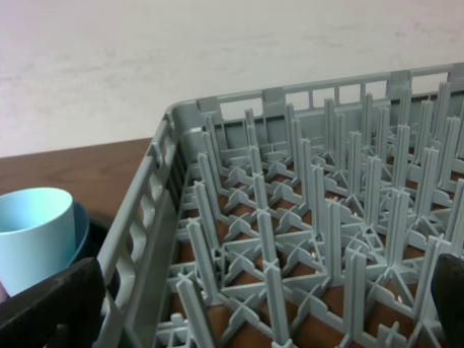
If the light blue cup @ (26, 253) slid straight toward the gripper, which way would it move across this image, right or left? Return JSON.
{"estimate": "right"}
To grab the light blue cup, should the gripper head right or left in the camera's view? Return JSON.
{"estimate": "left"}
